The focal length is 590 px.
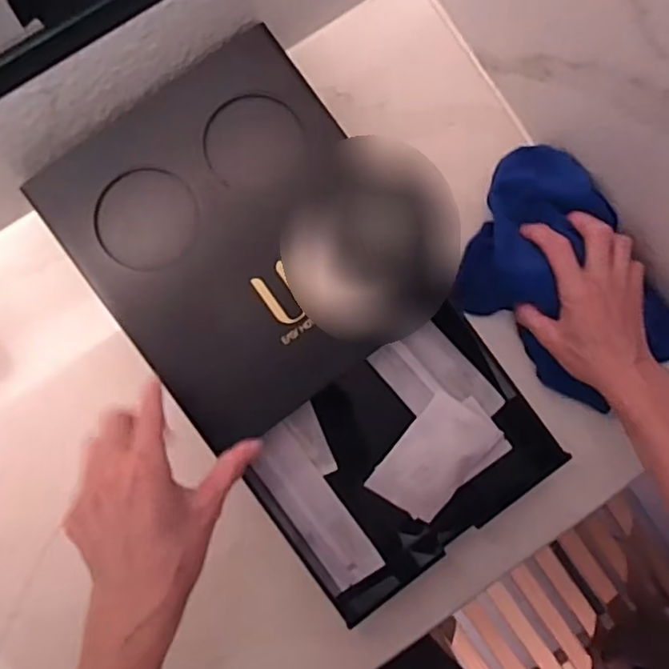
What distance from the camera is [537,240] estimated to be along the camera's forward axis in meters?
0.487

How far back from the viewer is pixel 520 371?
1.757ft

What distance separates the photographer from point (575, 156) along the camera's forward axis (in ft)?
1.643

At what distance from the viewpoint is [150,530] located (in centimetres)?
33.5

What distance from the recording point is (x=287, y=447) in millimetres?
495

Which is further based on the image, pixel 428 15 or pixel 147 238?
pixel 428 15

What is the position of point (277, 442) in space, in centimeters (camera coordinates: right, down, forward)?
(-4.8, 9.0, 49.2)

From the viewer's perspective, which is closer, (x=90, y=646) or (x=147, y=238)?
(x=90, y=646)

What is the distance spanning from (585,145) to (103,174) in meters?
0.386

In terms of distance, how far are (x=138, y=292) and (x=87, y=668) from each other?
24.9 centimetres

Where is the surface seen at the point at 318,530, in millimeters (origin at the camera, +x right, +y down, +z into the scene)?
(-14, 163, 493)

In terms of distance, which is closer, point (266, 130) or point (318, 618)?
point (266, 130)

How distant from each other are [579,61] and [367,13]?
215mm

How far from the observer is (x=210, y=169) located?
0.461 metres

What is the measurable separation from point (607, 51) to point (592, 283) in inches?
6.58

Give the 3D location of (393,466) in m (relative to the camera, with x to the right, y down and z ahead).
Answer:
(0.049, 0.109, 0.488)

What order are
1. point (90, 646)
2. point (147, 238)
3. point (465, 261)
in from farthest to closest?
point (465, 261)
point (147, 238)
point (90, 646)

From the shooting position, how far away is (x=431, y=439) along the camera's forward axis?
1.585 feet

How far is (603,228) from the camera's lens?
468 millimetres

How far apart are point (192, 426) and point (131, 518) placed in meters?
0.118

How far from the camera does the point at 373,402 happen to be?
0.508 meters

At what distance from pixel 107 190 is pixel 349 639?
0.434 m

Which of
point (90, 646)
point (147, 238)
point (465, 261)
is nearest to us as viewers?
point (90, 646)
